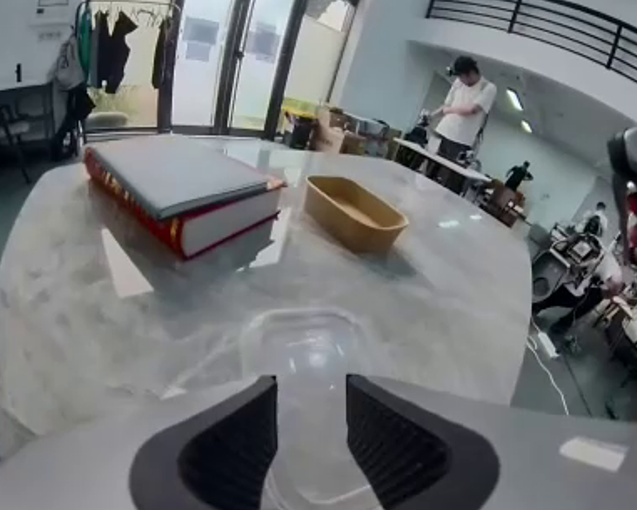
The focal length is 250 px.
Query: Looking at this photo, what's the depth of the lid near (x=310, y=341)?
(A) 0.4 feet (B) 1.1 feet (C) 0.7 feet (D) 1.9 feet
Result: C
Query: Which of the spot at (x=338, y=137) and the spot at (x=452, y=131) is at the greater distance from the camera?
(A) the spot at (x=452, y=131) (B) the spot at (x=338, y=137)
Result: B
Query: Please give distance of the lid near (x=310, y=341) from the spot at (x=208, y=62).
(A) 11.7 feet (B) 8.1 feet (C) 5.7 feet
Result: A
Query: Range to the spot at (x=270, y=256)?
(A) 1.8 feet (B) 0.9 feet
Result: B
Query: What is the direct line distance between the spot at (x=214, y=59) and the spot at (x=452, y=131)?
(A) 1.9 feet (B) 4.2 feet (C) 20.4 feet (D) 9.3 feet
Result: D
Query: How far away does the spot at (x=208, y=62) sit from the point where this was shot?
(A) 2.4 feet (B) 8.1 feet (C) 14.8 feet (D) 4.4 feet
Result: B
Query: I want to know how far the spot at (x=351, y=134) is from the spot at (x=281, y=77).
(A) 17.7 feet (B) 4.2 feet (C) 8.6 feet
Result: B
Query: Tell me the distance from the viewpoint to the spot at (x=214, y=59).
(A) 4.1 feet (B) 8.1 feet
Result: B
